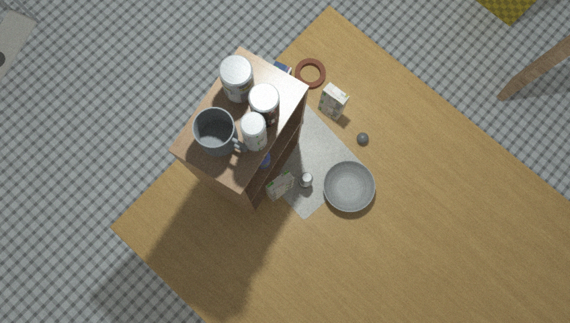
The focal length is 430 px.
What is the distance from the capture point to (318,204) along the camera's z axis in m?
1.507

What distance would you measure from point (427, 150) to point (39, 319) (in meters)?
1.937

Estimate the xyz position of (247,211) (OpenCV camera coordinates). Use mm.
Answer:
(-132, 174, 1500)

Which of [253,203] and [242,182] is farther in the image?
[253,203]

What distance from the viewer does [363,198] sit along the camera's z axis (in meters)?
1.492

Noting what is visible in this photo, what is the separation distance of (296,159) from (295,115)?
31.7 cm

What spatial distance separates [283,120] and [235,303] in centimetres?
72.3

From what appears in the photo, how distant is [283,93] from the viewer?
1032mm

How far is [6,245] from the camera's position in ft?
7.024

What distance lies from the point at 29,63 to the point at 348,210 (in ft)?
6.412

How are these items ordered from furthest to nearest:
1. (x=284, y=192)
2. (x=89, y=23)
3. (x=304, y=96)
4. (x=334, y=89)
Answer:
1. (x=89, y=23)
2. (x=284, y=192)
3. (x=334, y=89)
4. (x=304, y=96)

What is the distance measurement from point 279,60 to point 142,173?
1035 mm

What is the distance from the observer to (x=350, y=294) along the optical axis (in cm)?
144.8

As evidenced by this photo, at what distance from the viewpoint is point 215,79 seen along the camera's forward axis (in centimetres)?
234.1

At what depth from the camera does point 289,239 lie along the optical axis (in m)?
1.482

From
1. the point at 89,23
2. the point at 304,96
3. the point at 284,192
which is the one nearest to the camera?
the point at 304,96

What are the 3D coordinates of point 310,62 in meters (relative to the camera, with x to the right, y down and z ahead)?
(0.096, -0.366, 1.594)

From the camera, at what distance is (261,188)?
4.922ft

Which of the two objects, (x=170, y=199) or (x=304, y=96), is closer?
(x=304, y=96)

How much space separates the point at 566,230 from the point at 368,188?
0.708 m

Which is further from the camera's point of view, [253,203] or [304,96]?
[253,203]

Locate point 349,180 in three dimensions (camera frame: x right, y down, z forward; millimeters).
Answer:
(227, 65, 1523)

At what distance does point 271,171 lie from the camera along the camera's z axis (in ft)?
4.966
